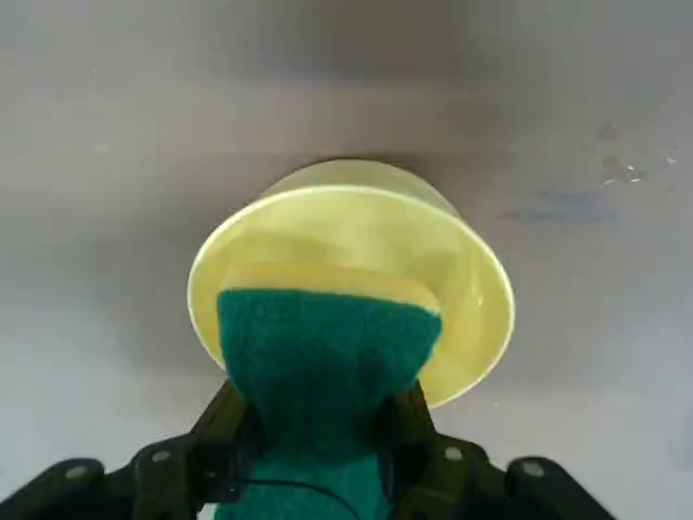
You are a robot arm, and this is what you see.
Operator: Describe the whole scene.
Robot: A dark gripper holds a green cloth at the open rim of a pale yellow, bowl-like container. The container is on a plain greyish surface with a few small marks on the right side.
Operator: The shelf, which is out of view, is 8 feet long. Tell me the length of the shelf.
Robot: The shelf is 8 feet long.
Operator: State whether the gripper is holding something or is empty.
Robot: The gripper is holding something between its jaws.
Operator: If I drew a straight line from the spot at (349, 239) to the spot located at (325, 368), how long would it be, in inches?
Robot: 2.8
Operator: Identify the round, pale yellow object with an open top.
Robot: It is a yellow bowl or similar round container.
